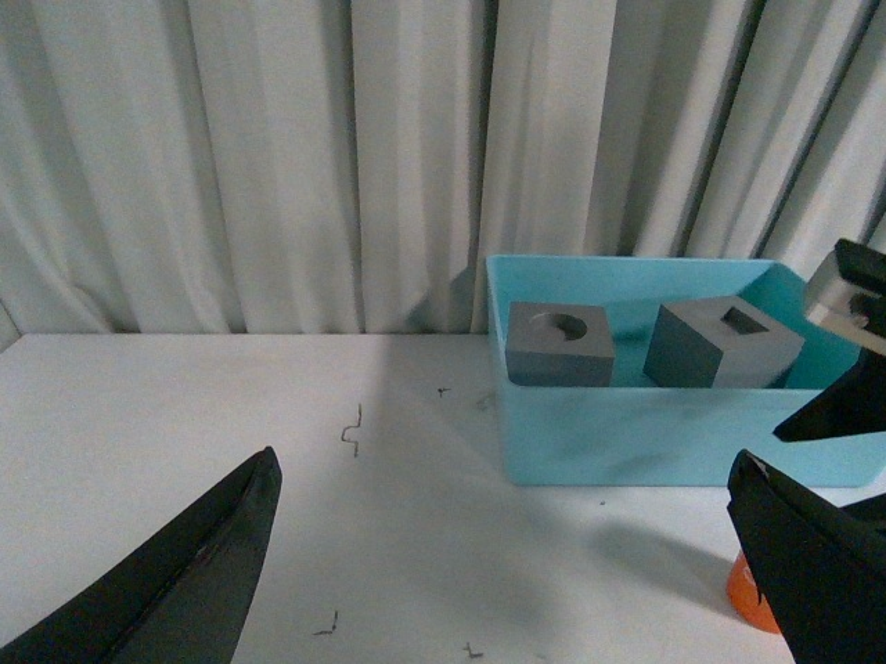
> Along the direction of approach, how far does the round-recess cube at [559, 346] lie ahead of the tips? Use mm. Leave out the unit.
307
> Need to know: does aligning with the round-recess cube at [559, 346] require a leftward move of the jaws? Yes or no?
No
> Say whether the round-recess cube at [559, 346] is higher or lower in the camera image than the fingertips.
Higher
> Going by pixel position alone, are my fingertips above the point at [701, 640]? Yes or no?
Yes
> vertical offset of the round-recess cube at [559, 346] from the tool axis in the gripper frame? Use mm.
159 down
